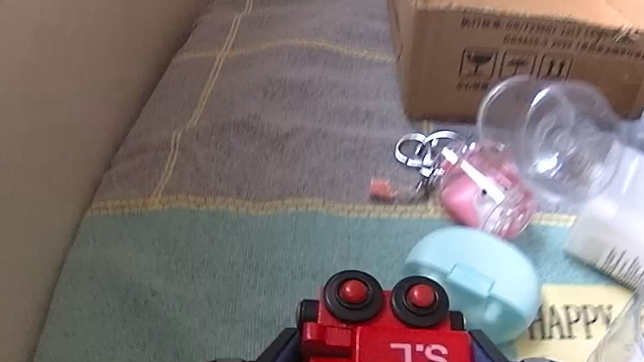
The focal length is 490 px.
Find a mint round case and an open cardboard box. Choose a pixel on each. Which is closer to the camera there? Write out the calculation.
Mint round case: at (471, 281), depth ≈ 18.7 cm
Open cardboard box: at (553, 28), depth ≈ 24.1 cm
Compare the depths: 18.7 < 24.1
Answer: mint round case
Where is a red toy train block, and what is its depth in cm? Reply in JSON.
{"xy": [391, 360], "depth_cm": 13.0}
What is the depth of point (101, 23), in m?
0.23
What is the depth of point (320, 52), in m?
0.32
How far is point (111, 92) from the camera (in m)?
0.25
